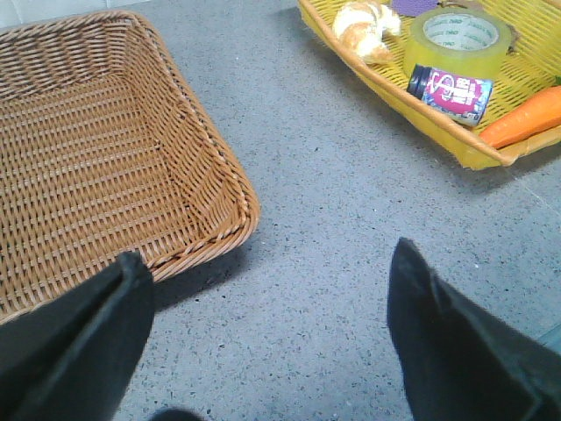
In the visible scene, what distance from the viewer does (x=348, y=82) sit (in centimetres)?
51.9

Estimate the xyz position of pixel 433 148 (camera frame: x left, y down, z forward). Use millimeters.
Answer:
(-156, -43, 442)

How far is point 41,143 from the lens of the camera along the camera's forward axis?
1.350 feet

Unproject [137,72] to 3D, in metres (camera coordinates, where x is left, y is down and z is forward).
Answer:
(0.153, -0.126, 0.460)

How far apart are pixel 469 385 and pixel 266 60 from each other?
0.514 m

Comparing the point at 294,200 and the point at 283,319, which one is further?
the point at 294,200

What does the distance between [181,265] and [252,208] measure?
0.206ft

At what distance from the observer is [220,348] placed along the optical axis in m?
0.300

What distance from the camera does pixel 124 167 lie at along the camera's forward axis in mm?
393

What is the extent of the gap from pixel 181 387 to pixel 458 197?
28.4 cm

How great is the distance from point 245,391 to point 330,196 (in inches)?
7.20

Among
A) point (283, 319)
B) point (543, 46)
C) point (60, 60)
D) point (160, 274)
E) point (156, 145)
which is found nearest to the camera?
point (160, 274)

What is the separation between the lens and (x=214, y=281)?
1.093ft

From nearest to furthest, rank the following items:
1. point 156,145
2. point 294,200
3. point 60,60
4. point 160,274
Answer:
point 160,274, point 294,200, point 156,145, point 60,60

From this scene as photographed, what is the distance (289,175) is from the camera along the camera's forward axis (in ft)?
1.354

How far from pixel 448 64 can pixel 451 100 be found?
59mm

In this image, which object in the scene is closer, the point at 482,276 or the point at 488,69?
the point at 482,276

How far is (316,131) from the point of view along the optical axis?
0.458 m

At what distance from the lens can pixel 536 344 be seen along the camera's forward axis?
7.2 cm

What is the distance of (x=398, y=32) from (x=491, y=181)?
24.3cm

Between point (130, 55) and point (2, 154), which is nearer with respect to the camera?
point (2, 154)

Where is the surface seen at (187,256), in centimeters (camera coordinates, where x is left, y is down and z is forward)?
(5.9, 4.1, 27.1)

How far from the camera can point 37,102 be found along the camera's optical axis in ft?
1.487
